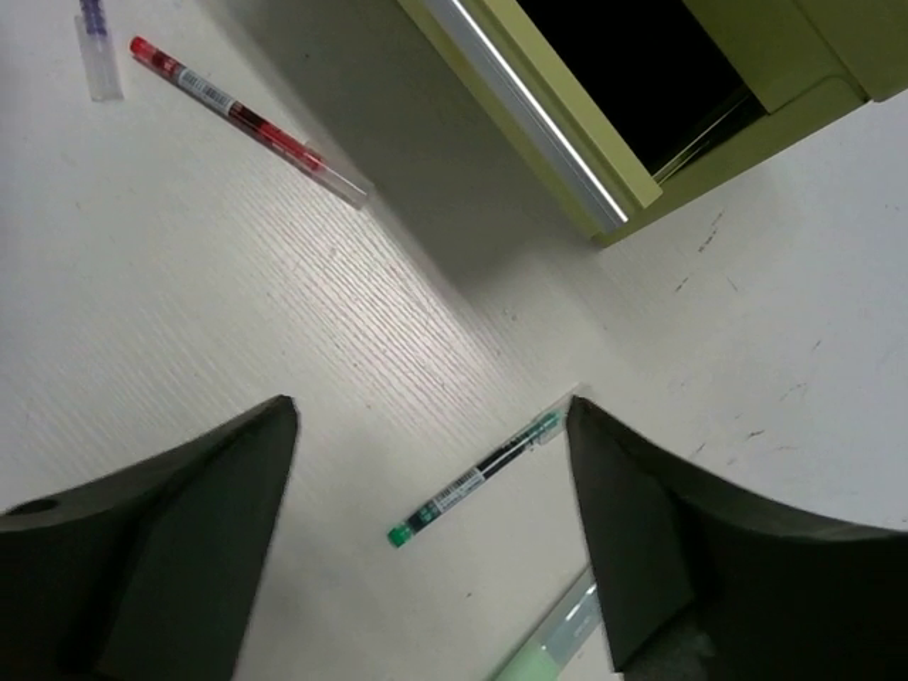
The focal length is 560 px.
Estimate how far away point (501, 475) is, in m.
0.312
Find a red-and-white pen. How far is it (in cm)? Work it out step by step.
Position in the image: (304, 156)
Edges: (131, 41), (365, 199)
Span in the image = √((365 − 131)² + (199 − 41)²) = 282 px
Physical span ≈ 14.2 cm
Distance from the camera = focal length × physical span / span in the image = 560 × 14.2 / 282 = 28.2 cm
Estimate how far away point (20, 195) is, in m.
0.269
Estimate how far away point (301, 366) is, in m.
0.292
